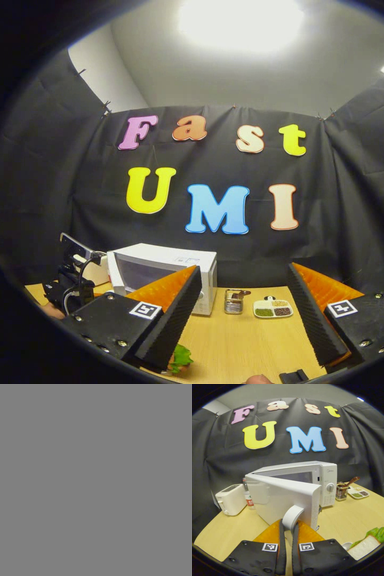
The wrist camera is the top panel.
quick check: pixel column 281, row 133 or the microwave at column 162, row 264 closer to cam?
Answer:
microwave at column 162, row 264
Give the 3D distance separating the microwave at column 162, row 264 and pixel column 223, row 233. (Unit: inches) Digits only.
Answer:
16.5
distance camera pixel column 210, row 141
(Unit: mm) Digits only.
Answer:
1027
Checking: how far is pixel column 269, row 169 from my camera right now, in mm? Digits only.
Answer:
912
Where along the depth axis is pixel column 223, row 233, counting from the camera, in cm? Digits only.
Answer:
86.9
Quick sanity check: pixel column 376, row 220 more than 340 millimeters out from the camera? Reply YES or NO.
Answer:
YES
